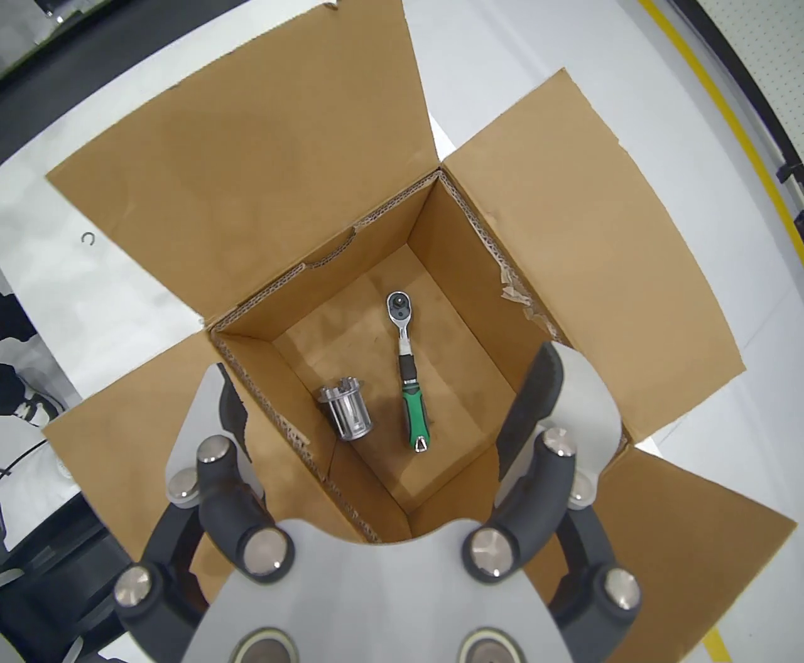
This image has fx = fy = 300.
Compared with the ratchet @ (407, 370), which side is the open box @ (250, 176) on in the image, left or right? Left
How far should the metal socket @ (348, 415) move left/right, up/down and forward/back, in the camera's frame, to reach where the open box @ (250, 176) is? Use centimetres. Left: 4.0 cm, up: 19.5 cm, back: 15.5 cm
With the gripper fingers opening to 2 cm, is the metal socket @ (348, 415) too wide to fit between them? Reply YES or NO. YES
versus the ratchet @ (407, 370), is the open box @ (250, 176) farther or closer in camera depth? Closer
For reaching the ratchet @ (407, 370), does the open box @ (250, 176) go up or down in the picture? Down
